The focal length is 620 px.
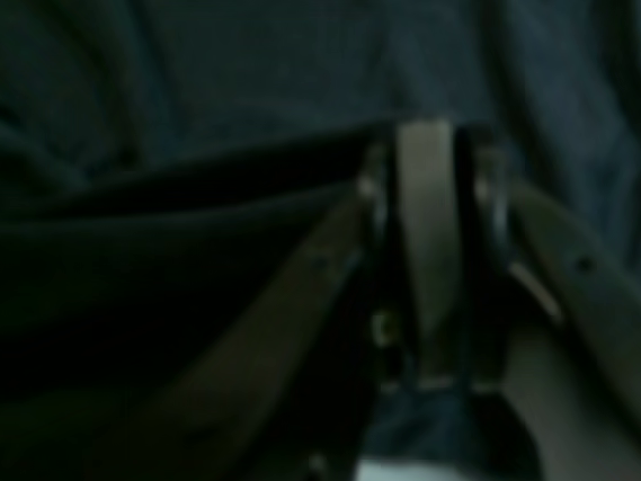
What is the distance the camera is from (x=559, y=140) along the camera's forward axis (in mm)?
201

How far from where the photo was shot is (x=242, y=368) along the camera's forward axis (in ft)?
0.22

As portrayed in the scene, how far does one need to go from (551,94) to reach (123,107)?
0.483 feet

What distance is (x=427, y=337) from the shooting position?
0.10m

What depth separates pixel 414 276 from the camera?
0.10 metres

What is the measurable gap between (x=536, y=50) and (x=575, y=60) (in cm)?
1.5

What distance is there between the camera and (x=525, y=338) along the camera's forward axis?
0.08 meters

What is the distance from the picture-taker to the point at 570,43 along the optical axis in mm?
213

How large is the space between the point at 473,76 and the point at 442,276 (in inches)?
5.51

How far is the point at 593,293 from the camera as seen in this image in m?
0.07

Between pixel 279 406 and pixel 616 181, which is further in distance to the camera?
pixel 616 181

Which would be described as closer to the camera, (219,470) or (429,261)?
(219,470)

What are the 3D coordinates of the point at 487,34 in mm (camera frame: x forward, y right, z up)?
(218, 61, 76)

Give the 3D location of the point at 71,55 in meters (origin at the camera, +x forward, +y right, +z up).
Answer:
(0.235, -0.083, 0.064)

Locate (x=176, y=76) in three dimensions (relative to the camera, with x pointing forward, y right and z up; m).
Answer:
(0.230, -0.048, 0.058)

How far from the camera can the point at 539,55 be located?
212 mm

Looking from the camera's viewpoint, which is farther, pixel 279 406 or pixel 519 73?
pixel 519 73

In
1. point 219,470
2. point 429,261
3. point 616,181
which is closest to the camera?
point 219,470

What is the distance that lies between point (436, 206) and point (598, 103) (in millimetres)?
141

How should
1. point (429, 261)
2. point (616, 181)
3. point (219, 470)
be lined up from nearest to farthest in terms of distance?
point (219, 470)
point (429, 261)
point (616, 181)

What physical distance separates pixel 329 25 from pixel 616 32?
0.11 meters

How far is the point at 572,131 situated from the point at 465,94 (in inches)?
1.59

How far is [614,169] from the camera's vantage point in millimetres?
197
